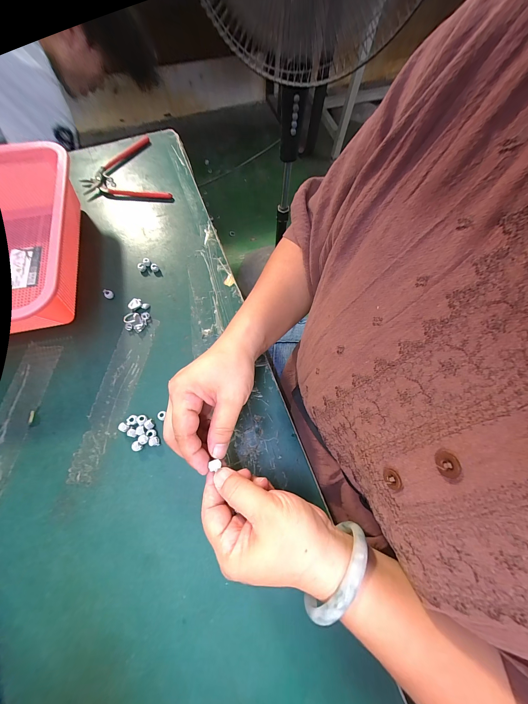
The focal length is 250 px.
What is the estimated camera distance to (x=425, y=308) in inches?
5.93

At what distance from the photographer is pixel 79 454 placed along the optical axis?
269 mm

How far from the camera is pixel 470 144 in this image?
130 mm

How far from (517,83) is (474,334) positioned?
0.12 metres

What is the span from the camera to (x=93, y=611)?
0.742 ft

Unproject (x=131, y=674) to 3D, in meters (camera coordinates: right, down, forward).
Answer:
(-0.115, 0.278, 0.212)

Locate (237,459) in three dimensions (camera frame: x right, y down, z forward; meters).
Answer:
(-0.029, 0.117, 0.269)

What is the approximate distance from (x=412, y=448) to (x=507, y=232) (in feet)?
0.41

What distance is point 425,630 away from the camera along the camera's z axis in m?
0.16

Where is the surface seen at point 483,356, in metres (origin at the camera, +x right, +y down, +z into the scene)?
(0.118, 0.002, 0.132)

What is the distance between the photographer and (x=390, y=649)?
0.16 meters

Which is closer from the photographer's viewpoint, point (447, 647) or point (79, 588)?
point (447, 647)

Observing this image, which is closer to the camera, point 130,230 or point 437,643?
point 437,643

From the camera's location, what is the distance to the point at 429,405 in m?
0.15

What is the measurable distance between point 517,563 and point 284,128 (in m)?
0.81

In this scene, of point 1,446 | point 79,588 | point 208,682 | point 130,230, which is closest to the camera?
point 208,682

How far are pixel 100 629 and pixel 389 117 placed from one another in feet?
1.57

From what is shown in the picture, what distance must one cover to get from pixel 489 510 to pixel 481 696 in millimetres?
133

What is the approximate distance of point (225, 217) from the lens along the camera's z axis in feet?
4.34

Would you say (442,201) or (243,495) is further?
(243,495)

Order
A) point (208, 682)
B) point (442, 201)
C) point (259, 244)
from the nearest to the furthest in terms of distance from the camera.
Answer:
point (442, 201), point (208, 682), point (259, 244)

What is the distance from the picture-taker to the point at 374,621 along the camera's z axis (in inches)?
6.23

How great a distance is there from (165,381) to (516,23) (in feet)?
1.15
